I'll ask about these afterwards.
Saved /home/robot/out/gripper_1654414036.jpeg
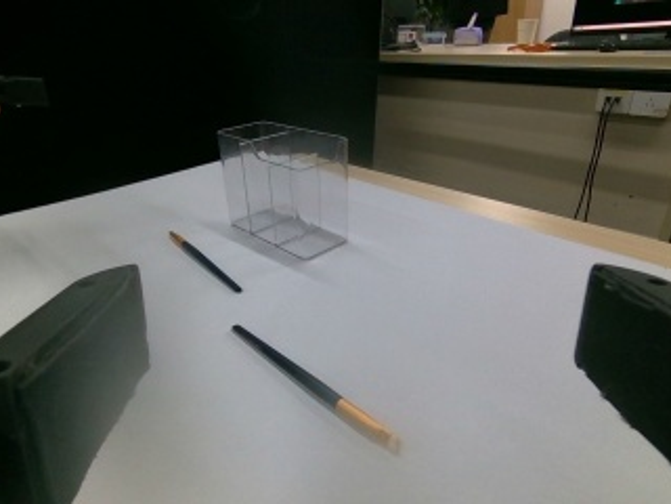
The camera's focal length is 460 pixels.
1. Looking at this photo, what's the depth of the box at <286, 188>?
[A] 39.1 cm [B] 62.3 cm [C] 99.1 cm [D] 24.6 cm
A
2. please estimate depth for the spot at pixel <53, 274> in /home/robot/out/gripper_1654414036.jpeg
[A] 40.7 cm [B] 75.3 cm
A
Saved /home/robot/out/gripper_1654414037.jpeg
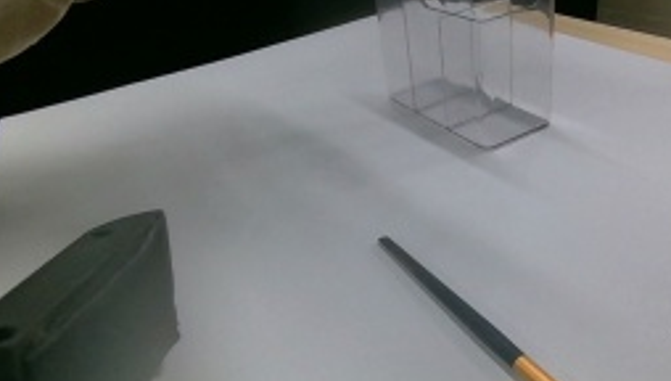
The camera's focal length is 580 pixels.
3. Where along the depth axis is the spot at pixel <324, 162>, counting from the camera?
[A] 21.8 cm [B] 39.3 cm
B
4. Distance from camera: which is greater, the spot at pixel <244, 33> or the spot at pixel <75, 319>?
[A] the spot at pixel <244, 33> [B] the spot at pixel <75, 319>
A
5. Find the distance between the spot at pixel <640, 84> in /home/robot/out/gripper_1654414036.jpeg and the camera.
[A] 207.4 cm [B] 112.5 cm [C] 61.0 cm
B
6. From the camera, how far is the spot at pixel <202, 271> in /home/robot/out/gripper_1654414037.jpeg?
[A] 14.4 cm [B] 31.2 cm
B
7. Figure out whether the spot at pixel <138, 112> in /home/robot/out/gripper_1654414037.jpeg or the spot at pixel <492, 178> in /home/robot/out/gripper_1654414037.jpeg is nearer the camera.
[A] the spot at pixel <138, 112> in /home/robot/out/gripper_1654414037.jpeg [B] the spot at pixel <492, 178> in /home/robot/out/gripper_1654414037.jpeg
B
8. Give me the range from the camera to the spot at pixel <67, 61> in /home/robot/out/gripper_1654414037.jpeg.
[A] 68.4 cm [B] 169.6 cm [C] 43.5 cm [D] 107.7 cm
D
